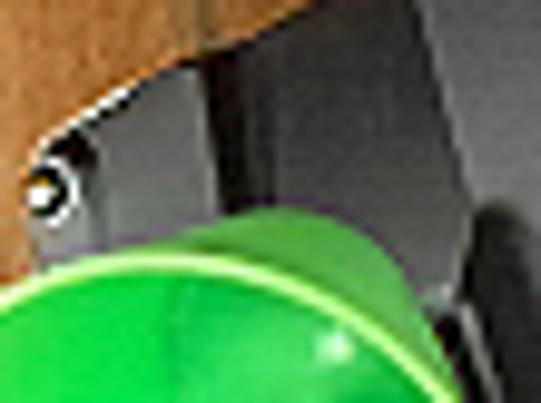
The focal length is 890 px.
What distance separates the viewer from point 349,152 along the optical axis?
0.605 metres

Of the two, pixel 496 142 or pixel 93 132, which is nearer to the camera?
pixel 496 142

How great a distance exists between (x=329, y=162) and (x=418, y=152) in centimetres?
7.8

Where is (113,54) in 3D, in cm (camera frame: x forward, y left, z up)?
(110.2, 19.2, 18.3)

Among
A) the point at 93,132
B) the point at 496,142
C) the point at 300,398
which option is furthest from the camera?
the point at 93,132

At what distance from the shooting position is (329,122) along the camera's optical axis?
0.624m

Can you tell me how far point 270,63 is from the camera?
67.8 centimetres

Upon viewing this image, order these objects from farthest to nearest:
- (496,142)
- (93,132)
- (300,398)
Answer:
1. (93,132)
2. (496,142)
3. (300,398)

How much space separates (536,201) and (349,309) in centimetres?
36.2

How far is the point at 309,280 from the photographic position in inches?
5.57

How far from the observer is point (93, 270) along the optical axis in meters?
0.148

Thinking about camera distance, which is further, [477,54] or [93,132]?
[93,132]

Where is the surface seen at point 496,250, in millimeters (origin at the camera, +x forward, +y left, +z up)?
(490, -126, -27)

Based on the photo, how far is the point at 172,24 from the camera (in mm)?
1038

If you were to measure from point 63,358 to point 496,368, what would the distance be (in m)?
0.350

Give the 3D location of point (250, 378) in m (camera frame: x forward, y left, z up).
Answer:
(0.183, 0.003, -0.035)

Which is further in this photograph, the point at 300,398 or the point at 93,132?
the point at 93,132

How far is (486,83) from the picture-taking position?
498mm

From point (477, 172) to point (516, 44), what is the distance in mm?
76

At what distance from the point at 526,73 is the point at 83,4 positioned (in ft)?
2.533

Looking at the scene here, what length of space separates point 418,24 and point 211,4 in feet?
1.531

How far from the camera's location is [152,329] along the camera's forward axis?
174 millimetres

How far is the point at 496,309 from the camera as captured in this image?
0.487 m
